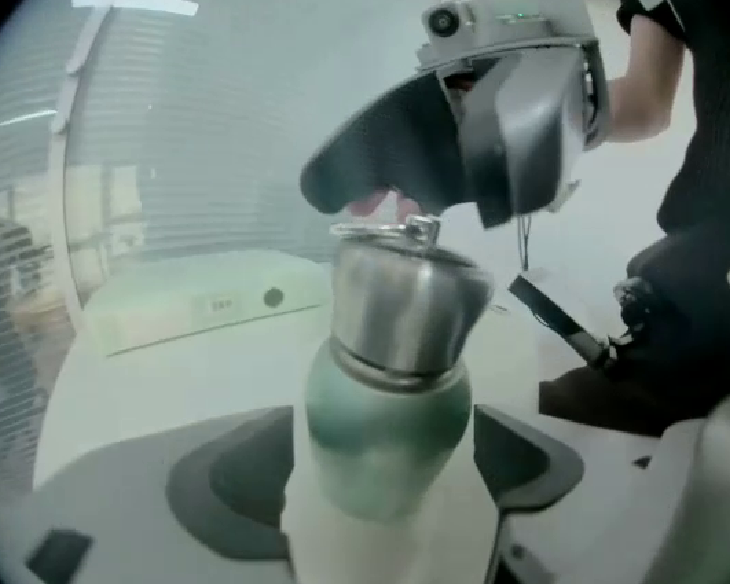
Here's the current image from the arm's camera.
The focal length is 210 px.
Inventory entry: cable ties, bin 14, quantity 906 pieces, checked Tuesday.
Can you tell how far the surface at (x=439, y=171) is from the camera?
Answer: 109 mm.
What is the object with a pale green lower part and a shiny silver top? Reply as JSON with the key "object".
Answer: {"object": "bottle"}
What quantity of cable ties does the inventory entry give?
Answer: 906 pieces
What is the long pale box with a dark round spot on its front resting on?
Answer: A white table
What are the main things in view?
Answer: A bottle, robot grippers, a pale box, a table and a person
What depth does the camera see the travel cup at (x=388, y=426) at?
Answer: 44 mm.
